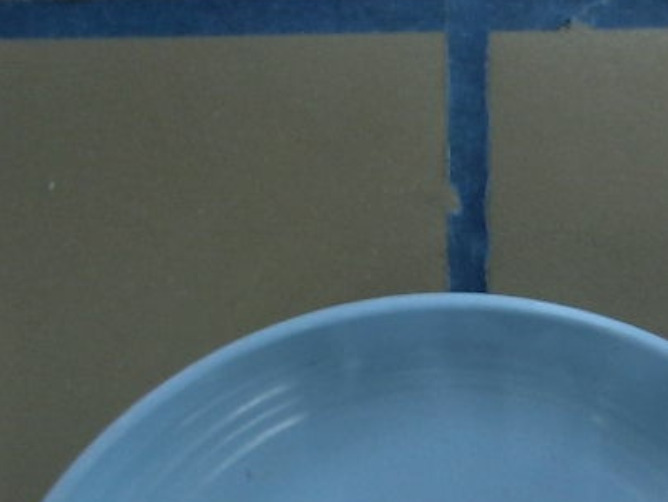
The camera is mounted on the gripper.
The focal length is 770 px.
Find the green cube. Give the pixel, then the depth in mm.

Not in the image.

